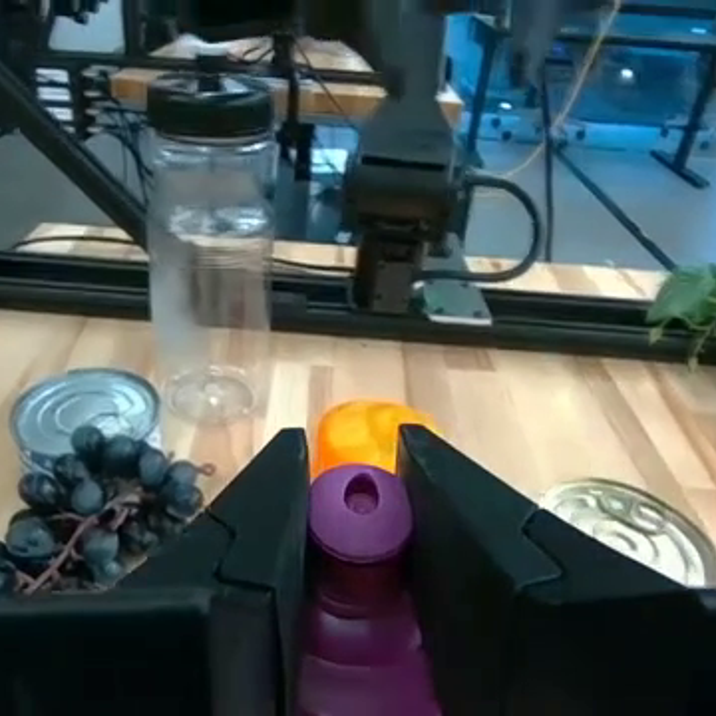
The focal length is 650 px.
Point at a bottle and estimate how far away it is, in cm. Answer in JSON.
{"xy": [211, 110], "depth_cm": 32.3}
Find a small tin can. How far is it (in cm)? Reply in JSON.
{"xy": [92, 396], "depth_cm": 38.9}
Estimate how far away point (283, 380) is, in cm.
47.5
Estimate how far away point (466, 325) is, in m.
0.521
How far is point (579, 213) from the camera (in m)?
3.373
